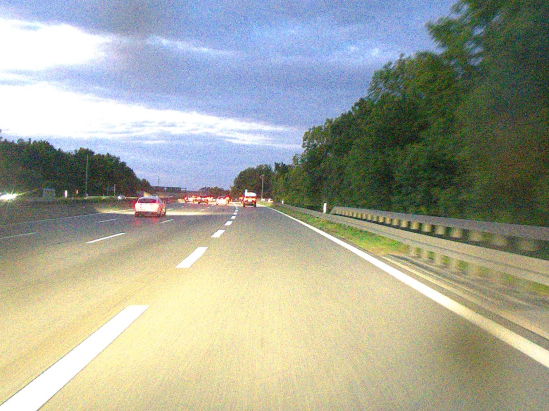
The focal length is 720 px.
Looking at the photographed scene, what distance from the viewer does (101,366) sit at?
6624 mm

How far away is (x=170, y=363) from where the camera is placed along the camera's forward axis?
21.9 feet

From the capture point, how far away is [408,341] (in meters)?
7.81

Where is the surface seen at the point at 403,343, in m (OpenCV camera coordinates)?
(1.37, 1.41, 7.61)

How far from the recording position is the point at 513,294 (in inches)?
436

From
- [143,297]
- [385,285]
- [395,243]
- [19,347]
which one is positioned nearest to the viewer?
[19,347]

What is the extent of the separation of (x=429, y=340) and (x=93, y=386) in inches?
146

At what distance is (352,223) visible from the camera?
29.0 m

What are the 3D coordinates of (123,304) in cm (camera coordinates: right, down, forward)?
(-215, 134, 1021)

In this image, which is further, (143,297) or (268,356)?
(143,297)

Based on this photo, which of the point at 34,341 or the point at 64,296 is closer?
the point at 34,341

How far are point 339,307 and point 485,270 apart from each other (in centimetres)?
515

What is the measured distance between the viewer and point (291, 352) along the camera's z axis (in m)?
7.16

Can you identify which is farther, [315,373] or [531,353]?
[531,353]

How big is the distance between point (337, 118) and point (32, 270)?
48.9 meters

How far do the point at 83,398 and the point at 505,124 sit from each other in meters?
17.8

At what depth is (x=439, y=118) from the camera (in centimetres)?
3523

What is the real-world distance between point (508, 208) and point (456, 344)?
606 inches

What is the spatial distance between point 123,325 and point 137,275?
18.1 ft

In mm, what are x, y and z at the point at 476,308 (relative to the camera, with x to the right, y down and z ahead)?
(2912, 1407, 10270)

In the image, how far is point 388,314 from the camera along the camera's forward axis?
964cm

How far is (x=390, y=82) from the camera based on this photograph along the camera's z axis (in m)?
46.8

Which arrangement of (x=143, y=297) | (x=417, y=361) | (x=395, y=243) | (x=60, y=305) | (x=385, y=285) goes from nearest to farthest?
(x=417, y=361)
(x=60, y=305)
(x=143, y=297)
(x=385, y=285)
(x=395, y=243)
